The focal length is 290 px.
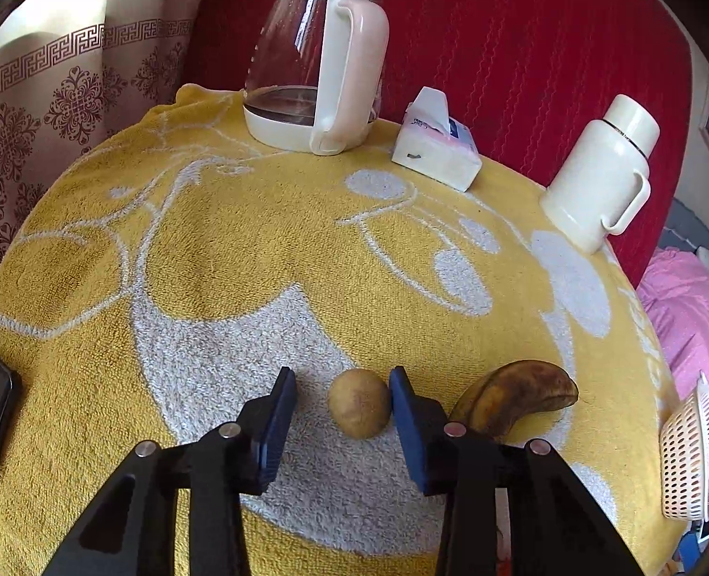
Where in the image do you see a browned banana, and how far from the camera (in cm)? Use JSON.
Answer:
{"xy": [516, 399], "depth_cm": 11.6}

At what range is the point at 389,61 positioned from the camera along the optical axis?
538 millimetres

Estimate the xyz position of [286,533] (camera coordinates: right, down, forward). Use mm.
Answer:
(-25, 93, 80)

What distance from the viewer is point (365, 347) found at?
14.4cm

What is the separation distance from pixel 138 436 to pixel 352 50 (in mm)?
256

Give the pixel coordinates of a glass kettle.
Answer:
[314, 72]

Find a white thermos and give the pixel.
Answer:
[601,172]

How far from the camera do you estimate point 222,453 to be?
63 mm

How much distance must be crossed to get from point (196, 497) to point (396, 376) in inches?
3.38

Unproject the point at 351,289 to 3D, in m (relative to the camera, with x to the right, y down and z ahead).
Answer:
(-0.002, 0.001, 0.165)

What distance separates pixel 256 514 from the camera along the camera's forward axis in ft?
0.27

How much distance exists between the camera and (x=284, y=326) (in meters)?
0.14

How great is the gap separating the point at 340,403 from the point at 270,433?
3.7 cm

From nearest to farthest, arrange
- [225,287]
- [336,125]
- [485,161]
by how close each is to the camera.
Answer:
[225,287] → [336,125] → [485,161]

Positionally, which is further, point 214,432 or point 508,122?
point 508,122

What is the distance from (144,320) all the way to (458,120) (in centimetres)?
75.1

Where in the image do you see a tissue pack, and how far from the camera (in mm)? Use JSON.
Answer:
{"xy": [434, 138], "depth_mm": 263}

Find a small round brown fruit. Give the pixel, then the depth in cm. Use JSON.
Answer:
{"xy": [359, 403], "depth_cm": 10.5}

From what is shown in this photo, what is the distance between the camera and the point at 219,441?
0.07m

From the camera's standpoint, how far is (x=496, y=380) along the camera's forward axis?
4.78 inches

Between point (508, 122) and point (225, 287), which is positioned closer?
point (225, 287)

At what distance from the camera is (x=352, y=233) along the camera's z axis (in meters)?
0.19
